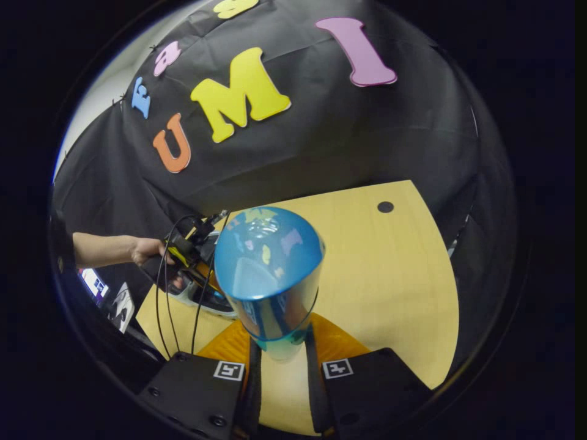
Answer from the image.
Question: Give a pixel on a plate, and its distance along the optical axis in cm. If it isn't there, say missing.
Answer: missing

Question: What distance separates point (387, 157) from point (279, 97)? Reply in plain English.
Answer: About 45 cm.

